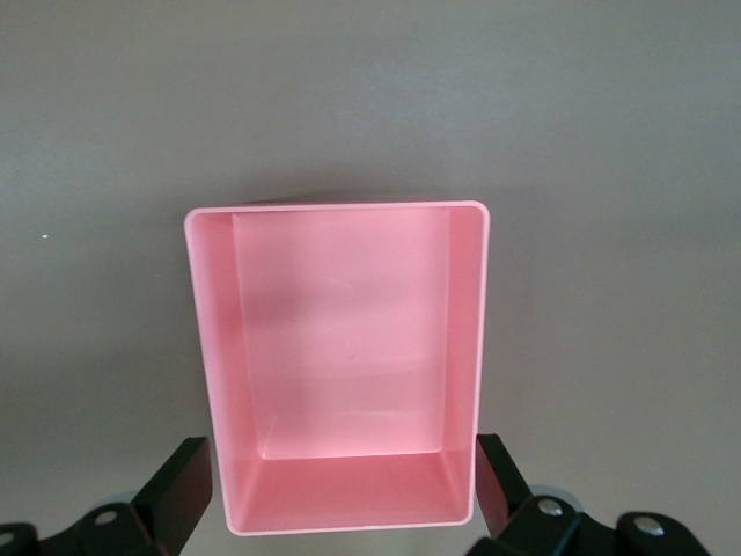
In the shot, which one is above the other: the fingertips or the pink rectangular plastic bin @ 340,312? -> The pink rectangular plastic bin @ 340,312.
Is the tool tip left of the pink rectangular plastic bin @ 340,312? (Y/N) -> N.
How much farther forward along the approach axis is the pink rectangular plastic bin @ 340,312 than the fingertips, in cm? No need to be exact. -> 32 cm.
